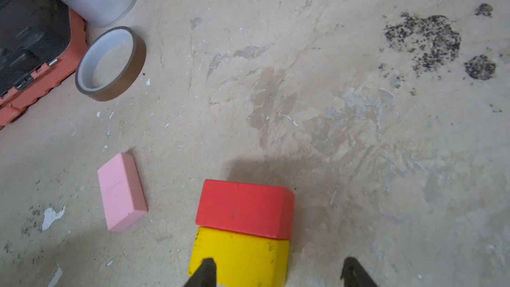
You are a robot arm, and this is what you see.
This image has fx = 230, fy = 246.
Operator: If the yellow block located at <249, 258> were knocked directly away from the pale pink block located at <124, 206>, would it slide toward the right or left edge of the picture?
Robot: right
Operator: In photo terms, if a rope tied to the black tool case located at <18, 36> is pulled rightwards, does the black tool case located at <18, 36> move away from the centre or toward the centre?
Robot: toward the centre
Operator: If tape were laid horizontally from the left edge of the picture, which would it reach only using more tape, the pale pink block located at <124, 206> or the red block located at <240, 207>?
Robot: the red block
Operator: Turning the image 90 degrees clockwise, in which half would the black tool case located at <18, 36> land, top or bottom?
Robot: top
